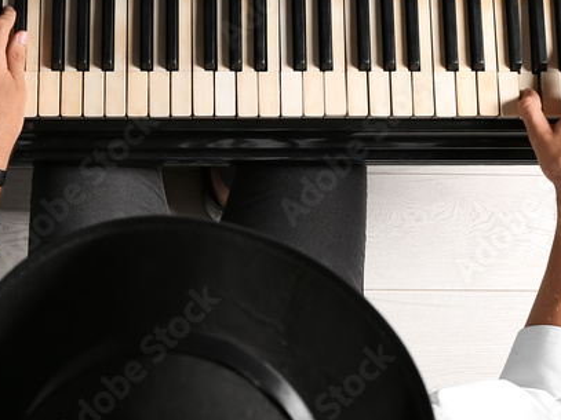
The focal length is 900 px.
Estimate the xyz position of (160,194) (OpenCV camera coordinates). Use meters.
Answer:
(-0.20, -0.03, 1.50)

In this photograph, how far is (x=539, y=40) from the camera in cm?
130

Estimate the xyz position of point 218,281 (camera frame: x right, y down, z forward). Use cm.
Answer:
(-5, 6, 75)

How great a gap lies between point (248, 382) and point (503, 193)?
1261 millimetres

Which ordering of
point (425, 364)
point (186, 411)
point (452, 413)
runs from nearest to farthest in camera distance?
point (186, 411) → point (452, 413) → point (425, 364)

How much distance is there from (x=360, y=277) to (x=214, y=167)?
0.37 m

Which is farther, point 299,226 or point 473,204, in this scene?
point 473,204

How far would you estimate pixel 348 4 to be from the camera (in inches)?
50.7

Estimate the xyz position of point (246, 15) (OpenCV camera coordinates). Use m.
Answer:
(-0.05, -0.28, 1.27)

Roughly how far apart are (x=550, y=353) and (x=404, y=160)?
1.23 ft

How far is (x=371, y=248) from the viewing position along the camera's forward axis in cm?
184

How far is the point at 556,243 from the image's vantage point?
129cm

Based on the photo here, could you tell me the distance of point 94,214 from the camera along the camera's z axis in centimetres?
140

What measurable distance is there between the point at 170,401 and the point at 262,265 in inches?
5.6

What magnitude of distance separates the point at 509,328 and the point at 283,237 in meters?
0.61

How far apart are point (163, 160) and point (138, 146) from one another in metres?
0.05

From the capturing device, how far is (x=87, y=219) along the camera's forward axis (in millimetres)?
1396

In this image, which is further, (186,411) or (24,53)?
(24,53)

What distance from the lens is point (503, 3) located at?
130 cm

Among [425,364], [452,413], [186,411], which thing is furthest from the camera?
[425,364]

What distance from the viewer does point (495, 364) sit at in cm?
184

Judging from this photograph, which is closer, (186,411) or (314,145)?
(186,411)

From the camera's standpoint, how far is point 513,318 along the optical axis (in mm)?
1844
